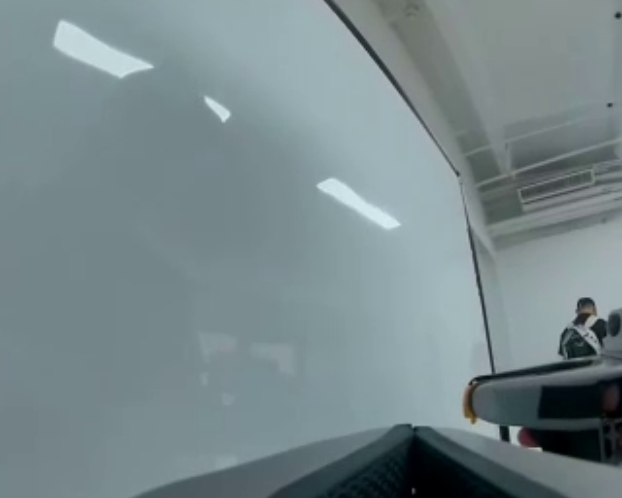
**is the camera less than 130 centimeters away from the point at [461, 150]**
no

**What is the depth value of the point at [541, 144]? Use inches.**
It's roughly 101.6 inches from the lens.

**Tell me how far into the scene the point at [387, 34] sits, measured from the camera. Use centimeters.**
Roughly 194.6 centimeters.

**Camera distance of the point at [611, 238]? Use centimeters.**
Maybe 235.1 centimeters.

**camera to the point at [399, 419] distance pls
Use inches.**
It's about 10.4 inches away.

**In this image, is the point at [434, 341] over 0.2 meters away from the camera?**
yes

